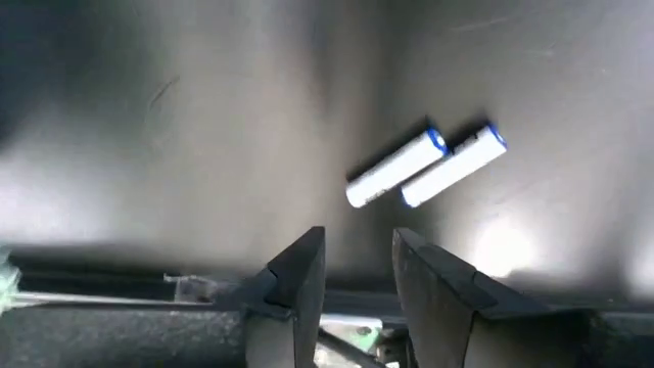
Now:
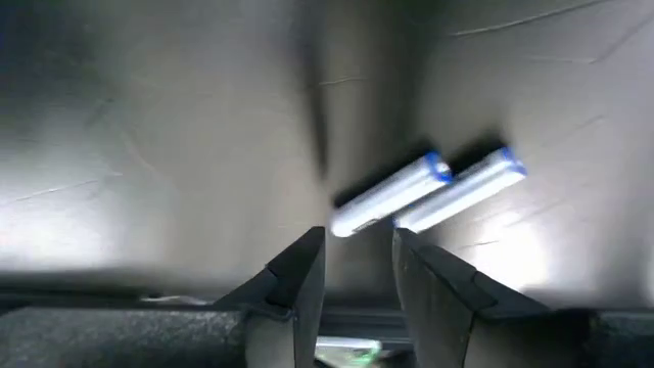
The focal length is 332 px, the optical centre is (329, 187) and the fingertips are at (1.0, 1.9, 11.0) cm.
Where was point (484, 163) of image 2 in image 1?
[475, 137]
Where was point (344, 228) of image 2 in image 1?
[357, 198]
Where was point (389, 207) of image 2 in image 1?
[396, 177]
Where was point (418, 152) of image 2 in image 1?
[420, 128]
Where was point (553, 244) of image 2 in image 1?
[537, 223]
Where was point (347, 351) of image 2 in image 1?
[353, 329]
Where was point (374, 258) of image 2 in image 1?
[380, 233]
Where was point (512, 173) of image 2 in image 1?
[497, 144]
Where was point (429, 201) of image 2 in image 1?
[429, 173]
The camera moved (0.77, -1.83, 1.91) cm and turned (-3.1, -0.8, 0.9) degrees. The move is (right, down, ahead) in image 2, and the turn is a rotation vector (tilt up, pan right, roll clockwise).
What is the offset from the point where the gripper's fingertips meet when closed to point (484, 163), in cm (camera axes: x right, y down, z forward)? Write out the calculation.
Same point in image 1: (475, 137)
Lens distortion: small
With the camera's turn undone = (475, 137) rotated by (3.1, 0.8, -0.9) degrees = (481, 116)
Parallax in y = 116 - 163 = -47 px
Pixels from centre = 116 - 187 = -71 px
Depth = (focal length * move down - pixels from centre * move ahead) / parallax = (332 * (-1.83) - (-71) * 1.91) / (-47) = (-607.56 - (-135.61)) / (-47) = -471.95 / (-47) = 10.0 cm
Right of the camera = (x - centre x) * depth / focal length = (484 - 329) * 10.0 / 332 = 4.7 cm
Down from the camera = (y - centre y) * depth / focal length = (163 - 187) * 10.0 / 332 = -0.7 cm
From the fingertips = (right, down, depth) - fingertips = (4.7, -0.7, 10.0) - (1.0, 1.9, 11.0) = (3.7, -2.6, -1.0) cm
Between the fingers? no
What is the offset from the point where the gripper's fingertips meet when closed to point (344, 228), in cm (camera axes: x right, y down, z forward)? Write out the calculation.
Same point in image 1: (357, 198)
Lens distortion: small
With the camera's turn undone = (357, 198) rotated by (3.1, 0.8, -0.9) degrees = (362, 180)
Parallax in y = 180 - 228 = -48 px
Pixels from centre = 180 - 187 = -7 px
Depth = (focal length * move down - pixels from centre * move ahead) / parallax = (332 * (-1.83) - (-7) * 1.91) / (-48) = (-607.56 - (-13.37)) / (-48) = -594.19 / (-48) = 12.4 cm
Right of the camera = (x - centre x) * depth / focal length = (344 - 329) * 12.4 / 332 = 0.6 cm
Down from the camera = (y - centre y) * depth / focal length = (228 - 187) * 12.4 / 332 = 1.5 cm
From the fingertips = (right, down, depth) - fingertips = (0.6, 1.5, 12.4) - (1.0, 1.9, 11.0) = (-0.4, -0.4, 1.4) cm
Between the fingers? maybe
